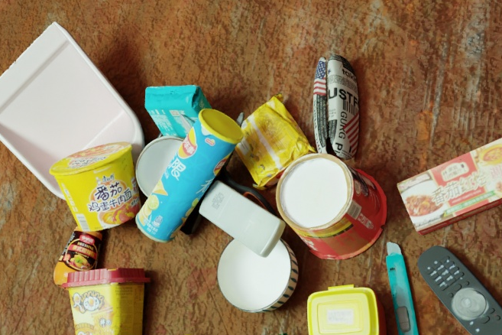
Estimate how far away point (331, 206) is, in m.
0.908
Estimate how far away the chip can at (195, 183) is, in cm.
103.8
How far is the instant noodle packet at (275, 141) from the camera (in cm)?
107.8
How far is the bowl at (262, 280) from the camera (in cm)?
100.1
